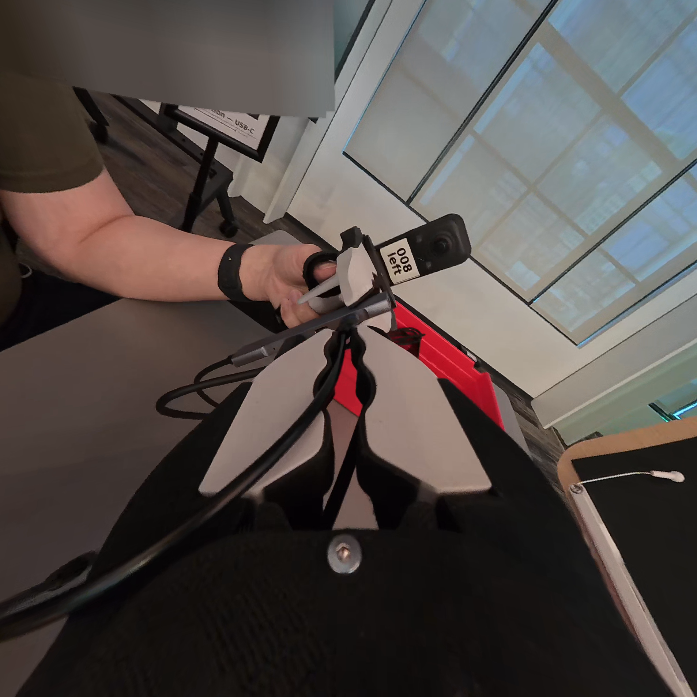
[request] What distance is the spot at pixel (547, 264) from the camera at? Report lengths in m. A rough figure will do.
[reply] 2.74 m
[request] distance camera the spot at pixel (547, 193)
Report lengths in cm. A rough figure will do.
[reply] 247 cm
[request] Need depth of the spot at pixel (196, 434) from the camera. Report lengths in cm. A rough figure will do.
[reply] 8 cm
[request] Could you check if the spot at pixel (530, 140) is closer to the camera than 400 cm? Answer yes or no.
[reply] yes
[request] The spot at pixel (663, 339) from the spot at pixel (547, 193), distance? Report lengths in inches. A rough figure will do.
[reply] 64 in
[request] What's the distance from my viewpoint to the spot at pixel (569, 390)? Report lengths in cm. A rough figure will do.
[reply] 305 cm
